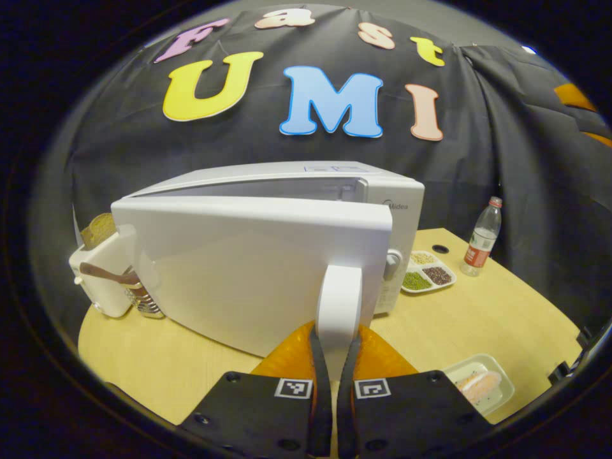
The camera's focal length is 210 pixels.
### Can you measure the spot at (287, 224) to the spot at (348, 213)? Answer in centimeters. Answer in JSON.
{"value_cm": 3.9}

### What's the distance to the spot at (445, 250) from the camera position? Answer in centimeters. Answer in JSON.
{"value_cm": 49.7}

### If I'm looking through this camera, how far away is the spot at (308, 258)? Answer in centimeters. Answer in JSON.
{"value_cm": 13.5}

